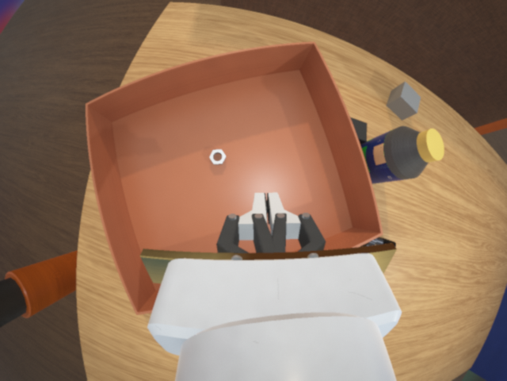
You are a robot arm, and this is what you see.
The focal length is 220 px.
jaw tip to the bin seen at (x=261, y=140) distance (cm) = 12
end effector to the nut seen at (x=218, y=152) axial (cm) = 10
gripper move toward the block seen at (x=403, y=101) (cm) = right 21, up 8 and forward 14
